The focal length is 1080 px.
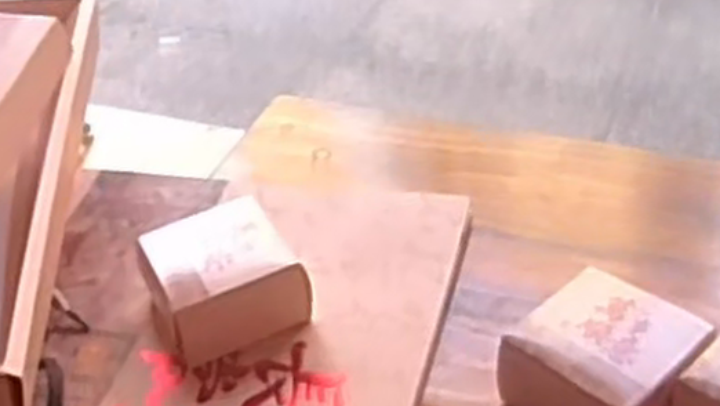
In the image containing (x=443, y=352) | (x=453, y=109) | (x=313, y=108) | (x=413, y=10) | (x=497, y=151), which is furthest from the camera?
(x=413, y=10)

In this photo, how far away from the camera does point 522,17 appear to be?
9.112 feet

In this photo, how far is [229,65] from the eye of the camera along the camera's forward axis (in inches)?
107.29

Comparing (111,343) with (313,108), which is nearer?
(111,343)

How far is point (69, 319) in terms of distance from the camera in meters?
0.754

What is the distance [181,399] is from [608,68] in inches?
80.23

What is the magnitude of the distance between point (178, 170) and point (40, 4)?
17.2 centimetres

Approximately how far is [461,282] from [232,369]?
0.558 ft

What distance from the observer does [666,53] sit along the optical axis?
8.493 feet

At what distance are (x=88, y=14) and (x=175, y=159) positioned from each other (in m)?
0.136

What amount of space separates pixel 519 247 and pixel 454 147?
0.439ft

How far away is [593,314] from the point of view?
25.09 inches

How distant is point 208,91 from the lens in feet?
8.640

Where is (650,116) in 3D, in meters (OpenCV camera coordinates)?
(0.632, -0.189, 2.354)

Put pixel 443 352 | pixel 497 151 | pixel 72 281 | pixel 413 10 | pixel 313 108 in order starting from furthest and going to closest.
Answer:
pixel 413 10, pixel 313 108, pixel 497 151, pixel 72 281, pixel 443 352

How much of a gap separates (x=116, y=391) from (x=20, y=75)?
22.7 centimetres

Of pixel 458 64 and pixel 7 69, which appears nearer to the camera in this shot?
pixel 7 69

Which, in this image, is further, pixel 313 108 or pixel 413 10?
pixel 413 10

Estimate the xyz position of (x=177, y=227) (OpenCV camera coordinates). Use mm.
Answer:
(-124, 16, 734)

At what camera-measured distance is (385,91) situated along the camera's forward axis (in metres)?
2.544

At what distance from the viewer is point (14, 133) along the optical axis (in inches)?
27.87

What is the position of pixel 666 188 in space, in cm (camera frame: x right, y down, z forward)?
(23.2, -1.1, 82.1)

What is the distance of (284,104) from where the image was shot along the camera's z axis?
3.235 feet
